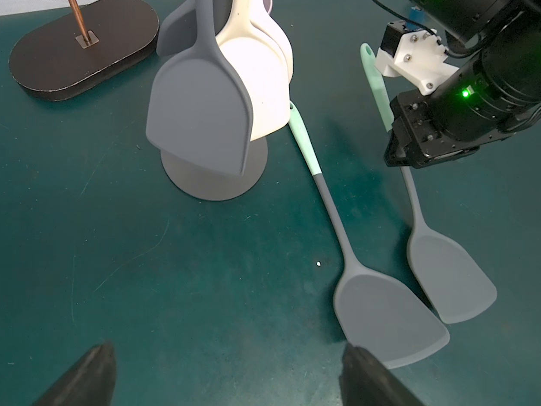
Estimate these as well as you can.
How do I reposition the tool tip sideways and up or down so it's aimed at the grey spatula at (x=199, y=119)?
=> 0.9 inches left and 1.4 inches up, roughly.
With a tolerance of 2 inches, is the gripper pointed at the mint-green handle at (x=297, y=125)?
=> No
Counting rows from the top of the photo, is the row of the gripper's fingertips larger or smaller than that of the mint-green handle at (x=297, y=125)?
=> The row number is larger for the gripper's fingertips.
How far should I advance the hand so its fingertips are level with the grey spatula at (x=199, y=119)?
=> 7.0 inches or so.
